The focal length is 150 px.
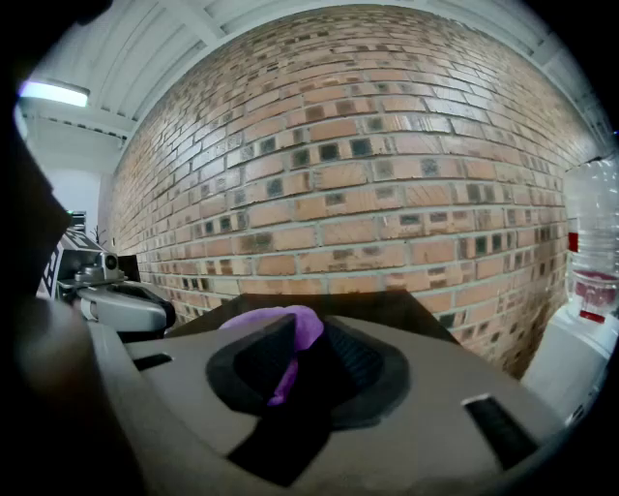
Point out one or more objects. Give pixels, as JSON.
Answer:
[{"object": "cloth", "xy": [307, 327]}]

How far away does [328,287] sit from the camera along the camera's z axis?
1.051 feet

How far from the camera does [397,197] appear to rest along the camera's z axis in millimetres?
269

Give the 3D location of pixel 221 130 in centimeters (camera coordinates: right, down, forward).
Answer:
(-29.8, -37.8, 36.4)

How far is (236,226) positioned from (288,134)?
0.276m

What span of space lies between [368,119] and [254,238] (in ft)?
1.316

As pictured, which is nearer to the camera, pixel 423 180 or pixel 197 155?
pixel 423 180

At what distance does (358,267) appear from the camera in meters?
0.301

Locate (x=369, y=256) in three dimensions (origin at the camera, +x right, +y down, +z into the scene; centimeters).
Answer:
(12.5, 2.6, 29.3)

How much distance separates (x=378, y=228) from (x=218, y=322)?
356 mm

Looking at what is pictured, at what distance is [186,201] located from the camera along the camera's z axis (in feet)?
1.379

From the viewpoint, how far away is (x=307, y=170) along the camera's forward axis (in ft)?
1.019

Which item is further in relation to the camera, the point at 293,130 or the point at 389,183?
the point at 293,130

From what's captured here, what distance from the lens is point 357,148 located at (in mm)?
279

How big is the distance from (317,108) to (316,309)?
0.450 meters

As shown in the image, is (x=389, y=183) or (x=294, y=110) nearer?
(x=389, y=183)

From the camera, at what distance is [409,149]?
251 millimetres

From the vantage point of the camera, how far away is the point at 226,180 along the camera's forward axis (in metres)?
0.367
